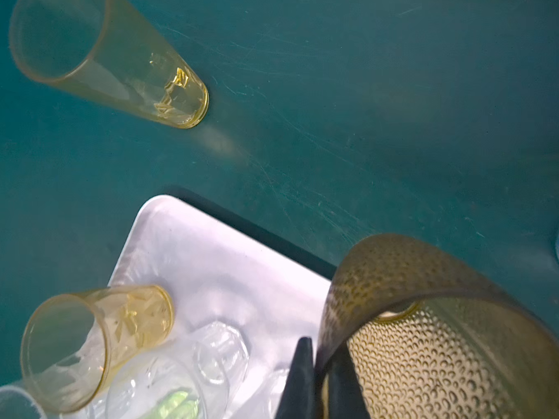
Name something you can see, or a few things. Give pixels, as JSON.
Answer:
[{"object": "tall yellow glass", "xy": [106, 49]}]

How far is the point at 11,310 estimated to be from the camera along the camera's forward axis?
404mm

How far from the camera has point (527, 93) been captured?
8.86 inches

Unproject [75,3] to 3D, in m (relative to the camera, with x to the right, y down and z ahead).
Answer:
(-0.152, -0.146, 0.220)

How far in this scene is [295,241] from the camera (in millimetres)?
289

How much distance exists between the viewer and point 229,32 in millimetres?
322

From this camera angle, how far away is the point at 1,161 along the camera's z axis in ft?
1.39

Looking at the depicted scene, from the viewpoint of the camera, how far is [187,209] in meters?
0.32

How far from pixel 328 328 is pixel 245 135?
0.840ft

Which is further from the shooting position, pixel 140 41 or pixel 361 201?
pixel 361 201

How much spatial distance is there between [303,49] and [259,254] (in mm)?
212

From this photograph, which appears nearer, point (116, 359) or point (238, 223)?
point (116, 359)

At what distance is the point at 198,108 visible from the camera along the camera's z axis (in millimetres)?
314

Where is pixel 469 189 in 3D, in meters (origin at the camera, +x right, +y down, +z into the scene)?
(0.177, -0.017, 0.239)

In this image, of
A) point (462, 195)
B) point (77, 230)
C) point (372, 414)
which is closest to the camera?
point (372, 414)

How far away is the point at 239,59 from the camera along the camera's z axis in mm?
317

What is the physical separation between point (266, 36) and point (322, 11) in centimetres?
6.7

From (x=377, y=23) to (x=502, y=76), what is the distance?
130 millimetres
